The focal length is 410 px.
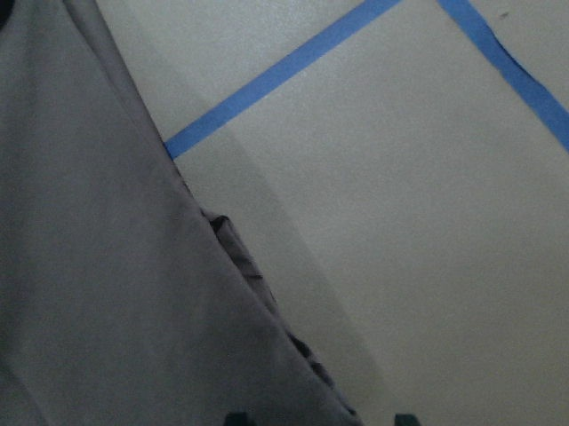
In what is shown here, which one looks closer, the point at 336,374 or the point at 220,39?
the point at 336,374

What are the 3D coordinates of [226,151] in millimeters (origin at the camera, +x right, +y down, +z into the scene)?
(-27, -27, 187)

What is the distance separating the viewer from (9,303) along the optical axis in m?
0.194

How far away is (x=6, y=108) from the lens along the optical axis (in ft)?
0.701

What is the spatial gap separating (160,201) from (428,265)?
0.389ft

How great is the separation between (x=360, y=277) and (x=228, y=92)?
0.103 metres

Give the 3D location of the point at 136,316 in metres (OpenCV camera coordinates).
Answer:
(-0.065, 0.046, 0.179)

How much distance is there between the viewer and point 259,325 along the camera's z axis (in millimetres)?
169

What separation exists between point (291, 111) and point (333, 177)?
36 mm

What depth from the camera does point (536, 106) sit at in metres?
0.164

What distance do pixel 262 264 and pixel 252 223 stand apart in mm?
19

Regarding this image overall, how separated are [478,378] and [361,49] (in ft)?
0.469

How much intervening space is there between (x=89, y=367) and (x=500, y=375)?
16.8 cm

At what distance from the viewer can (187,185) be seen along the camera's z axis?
0.187 m

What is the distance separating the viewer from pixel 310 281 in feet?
0.558

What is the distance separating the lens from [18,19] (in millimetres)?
215

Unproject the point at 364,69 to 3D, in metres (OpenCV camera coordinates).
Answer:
(0.035, -0.062, 0.180)

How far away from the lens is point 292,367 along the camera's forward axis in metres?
0.163

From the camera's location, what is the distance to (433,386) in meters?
0.156

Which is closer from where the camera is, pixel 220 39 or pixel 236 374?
pixel 236 374

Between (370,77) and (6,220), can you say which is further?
(6,220)
